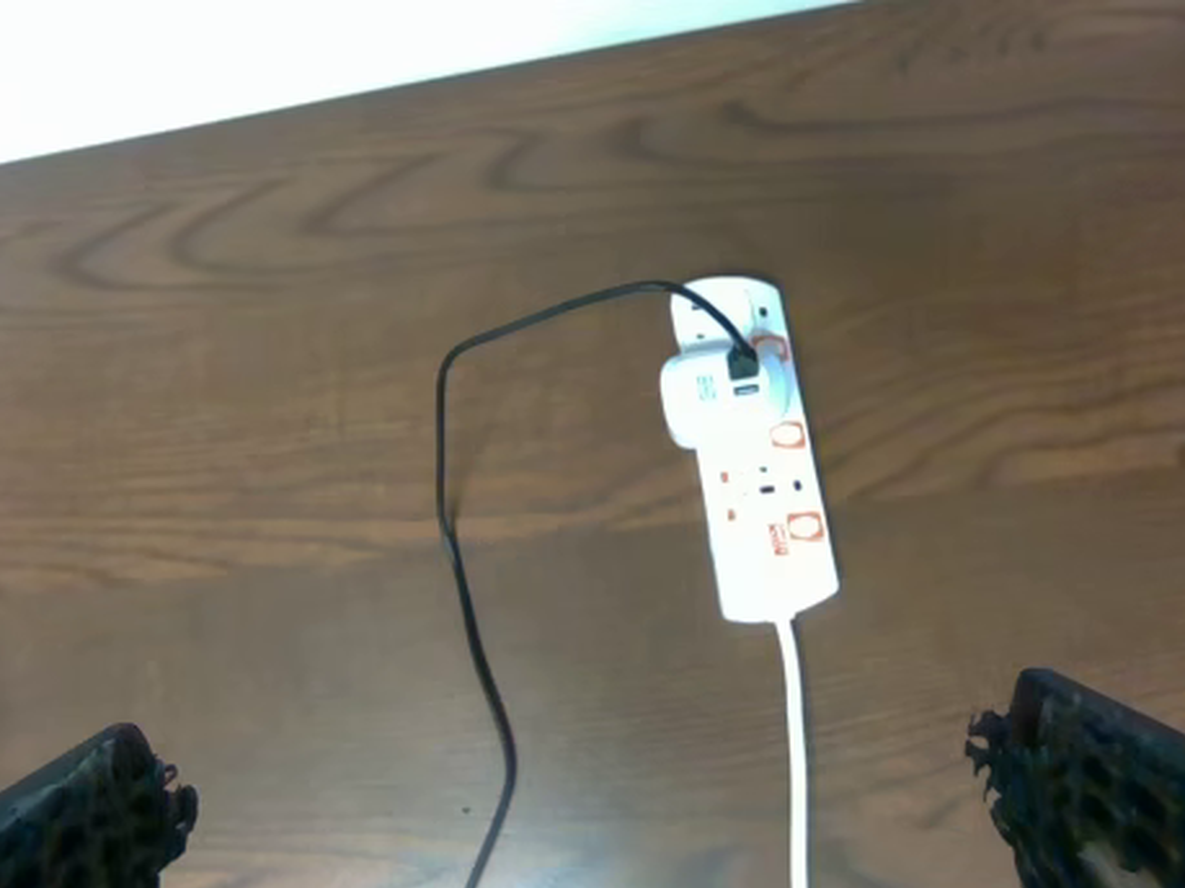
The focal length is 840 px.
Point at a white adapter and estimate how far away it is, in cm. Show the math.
Pixel: (739, 422)
Edge pixels: (708, 280), (778, 621)
Span in the image = sqrt((778 - 708)^2 + (621 - 280)^2) = 348 px
Physical span: about 20.6 cm
Depth = focal length * physical span / span in the image = 840 * 20.6 / 348 = 49.7 cm
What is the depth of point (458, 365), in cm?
55.4
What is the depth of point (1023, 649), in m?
0.46
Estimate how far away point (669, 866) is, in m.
0.46
